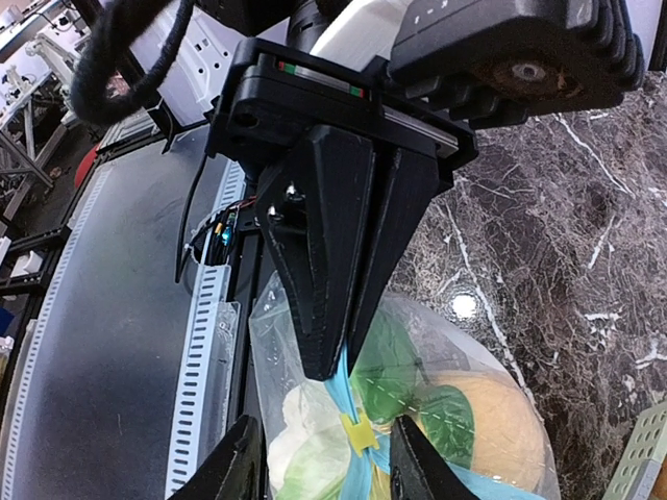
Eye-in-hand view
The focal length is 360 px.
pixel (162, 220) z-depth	517 millimetres
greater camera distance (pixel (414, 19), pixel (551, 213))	pixel (551, 213)
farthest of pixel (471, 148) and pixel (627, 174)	pixel (627, 174)
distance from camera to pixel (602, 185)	335 millimetres
